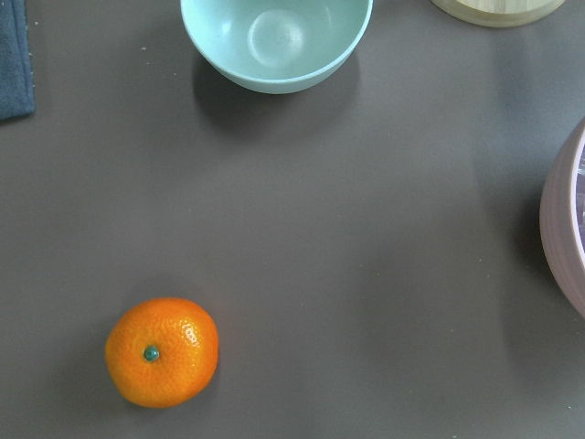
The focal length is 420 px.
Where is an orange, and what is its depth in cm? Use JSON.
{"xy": [161, 347], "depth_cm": 26.4}
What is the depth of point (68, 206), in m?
0.336
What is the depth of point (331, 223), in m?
0.328
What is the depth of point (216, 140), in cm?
34.1
